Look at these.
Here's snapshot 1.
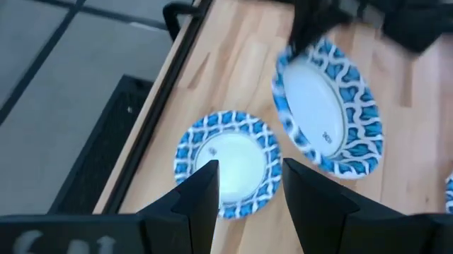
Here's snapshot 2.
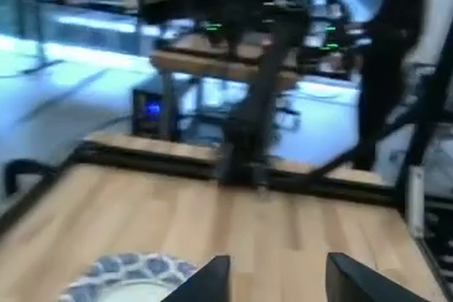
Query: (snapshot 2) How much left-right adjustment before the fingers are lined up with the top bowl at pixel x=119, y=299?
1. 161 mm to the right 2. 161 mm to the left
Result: 2
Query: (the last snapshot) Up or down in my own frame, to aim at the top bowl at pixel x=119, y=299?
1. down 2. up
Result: 1
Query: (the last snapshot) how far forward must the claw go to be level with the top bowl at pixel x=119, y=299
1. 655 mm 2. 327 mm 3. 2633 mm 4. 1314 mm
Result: 2
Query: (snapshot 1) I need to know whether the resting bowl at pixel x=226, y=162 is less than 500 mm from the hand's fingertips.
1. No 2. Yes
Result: 2
